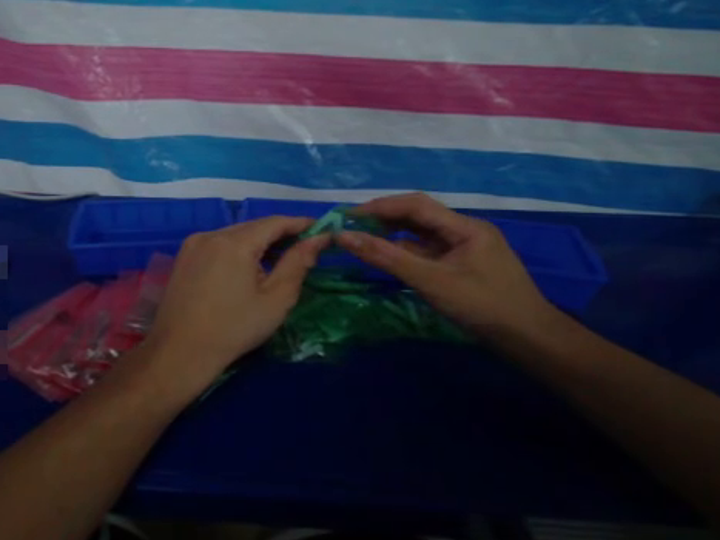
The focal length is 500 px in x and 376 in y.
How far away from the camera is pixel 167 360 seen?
10.46 inches

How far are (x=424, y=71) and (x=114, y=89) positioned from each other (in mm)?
340

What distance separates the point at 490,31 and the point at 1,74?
1.758 feet

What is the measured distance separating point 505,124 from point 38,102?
1.770 ft

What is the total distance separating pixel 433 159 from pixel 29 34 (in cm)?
48.8

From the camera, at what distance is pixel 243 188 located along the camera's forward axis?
58.2cm

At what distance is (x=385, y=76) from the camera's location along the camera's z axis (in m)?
0.546

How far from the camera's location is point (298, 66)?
512 millimetres

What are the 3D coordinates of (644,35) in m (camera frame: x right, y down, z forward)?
(0.279, -0.313, 0.553)

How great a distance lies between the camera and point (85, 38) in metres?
0.405

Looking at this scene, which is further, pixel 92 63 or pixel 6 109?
pixel 6 109

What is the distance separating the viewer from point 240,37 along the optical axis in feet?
1.525

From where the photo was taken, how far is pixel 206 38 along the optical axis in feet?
1.486

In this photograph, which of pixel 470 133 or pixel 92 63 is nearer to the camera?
pixel 92 63

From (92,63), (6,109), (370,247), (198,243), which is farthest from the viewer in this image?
(6,109)

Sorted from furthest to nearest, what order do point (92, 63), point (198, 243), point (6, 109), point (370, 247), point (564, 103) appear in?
point (564, 103)
point (6, 109)
point (92, 63)
point (370, 247)
point (198, 243)

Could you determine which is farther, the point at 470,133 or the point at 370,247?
the point at 470,133

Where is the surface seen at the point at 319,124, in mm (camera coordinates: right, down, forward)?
(-43, -218, 562)

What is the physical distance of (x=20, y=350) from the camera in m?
0.307

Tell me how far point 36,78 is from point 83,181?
0.571 feet

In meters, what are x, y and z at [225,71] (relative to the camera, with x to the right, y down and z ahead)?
(-0.137, -0.281, 0.491)

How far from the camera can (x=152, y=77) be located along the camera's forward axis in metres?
0.467

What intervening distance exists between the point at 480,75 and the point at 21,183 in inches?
22.20
